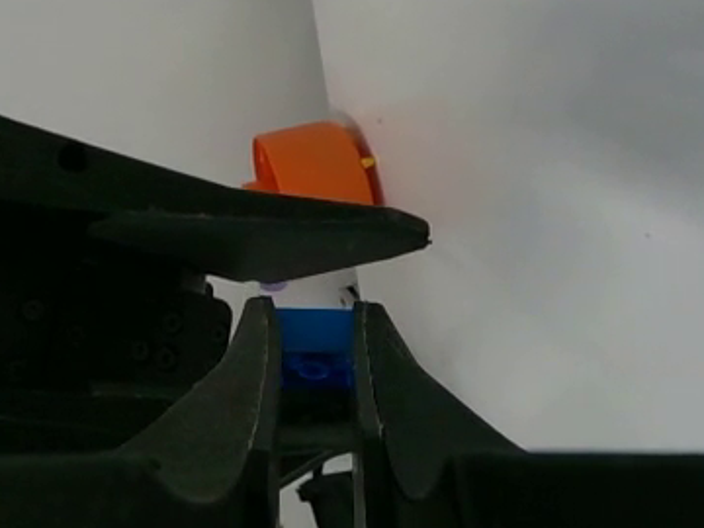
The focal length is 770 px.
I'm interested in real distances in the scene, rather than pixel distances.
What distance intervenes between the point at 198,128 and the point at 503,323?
484 mm

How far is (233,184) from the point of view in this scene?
91.0 centimetres

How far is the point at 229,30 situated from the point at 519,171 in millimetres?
498

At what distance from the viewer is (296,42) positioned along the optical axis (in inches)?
34.01

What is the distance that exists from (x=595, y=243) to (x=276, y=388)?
319 millimetres

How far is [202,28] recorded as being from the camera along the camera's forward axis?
2.709 feet

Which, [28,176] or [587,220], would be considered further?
[587,220]

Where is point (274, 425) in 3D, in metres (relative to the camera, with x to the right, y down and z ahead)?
(-0.009, 0.019, 0.091)

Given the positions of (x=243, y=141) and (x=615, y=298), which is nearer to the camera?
(x=615, y=298)

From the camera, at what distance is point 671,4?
0.29 metres

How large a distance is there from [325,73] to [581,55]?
0.47 meters

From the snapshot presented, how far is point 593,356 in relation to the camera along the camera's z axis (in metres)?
0.42

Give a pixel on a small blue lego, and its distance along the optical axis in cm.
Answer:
(319, 333), 13.5 cm

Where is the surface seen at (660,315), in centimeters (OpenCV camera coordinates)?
(14.0, 2.3, 35.5)

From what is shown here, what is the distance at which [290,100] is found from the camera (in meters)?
0.89

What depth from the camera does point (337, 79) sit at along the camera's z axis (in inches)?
29.97

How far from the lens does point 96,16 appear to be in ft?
2.58

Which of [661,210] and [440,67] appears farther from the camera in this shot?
[440,67]
